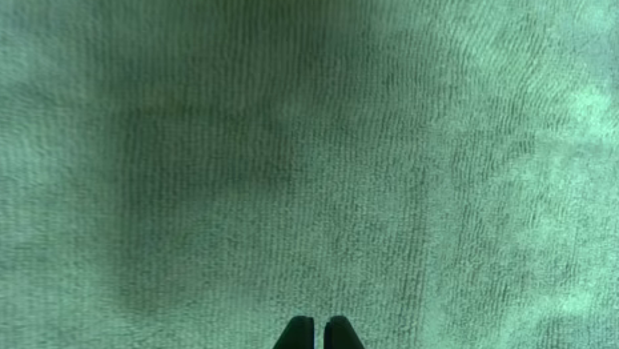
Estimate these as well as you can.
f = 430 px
Q1. Guess how far point (x=314, y=151) is from the lens. Answer in a sentence.
A1. The camera is 14.1cm from point (x=314, y=151).

Q2. Report the depth value at point (x=503, y=11). Tell me briefly.
A2. Estimated at 15.4cm.

Q3. How far does the green fabric near (x=326, y=145) lie from the point of view of this shot? Answer in a sentence.
A3. That's 14.2cm.

Q4. distance from camera to point (x=429, y=216)? Answer in a sentence.
A4. That's 15.5cm.

Q5. depth of point (x=455, y=328)
Answer in a sentence.
A5. The depth is 16.4cm.

Q6. Looking at this photo, what's the depth of point (x=389, y=184)? Tell me briefly.
A6. Roughly 15.0cm from the viewpoint.

Q7. Report the depth value at point (x=605, y=143). Answer in a sentence.
A7. I'd say 17.4cm.

